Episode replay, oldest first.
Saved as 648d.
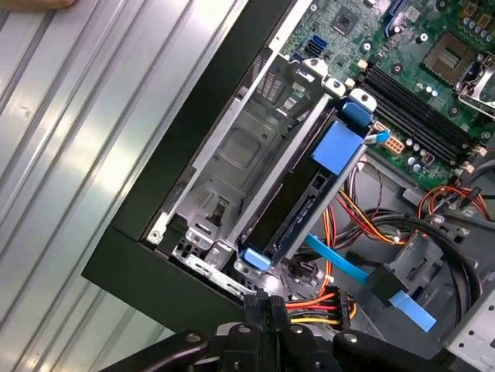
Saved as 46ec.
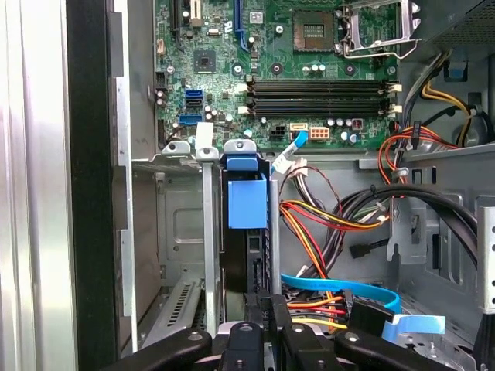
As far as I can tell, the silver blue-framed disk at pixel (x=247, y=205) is 17 cm from the camera.
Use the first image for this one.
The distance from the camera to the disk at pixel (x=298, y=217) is 19 cm.
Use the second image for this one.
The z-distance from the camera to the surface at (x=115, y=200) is 15 cm.
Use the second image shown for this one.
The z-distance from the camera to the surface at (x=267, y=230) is 18 cm.
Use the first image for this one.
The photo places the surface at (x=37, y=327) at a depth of 37 cm.
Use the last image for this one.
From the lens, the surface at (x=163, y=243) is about 32 cm away.
